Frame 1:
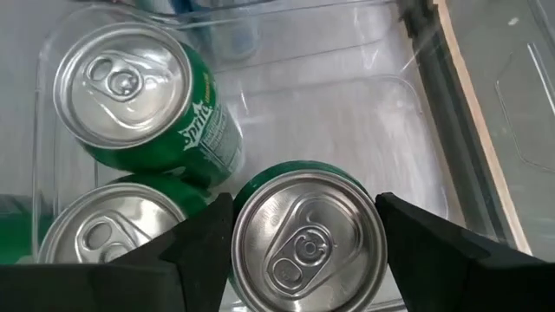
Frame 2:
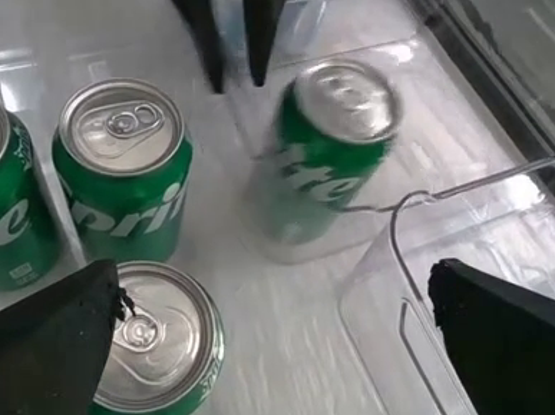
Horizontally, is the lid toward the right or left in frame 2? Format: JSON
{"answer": "left"}
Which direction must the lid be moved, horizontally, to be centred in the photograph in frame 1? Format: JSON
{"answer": "right"}
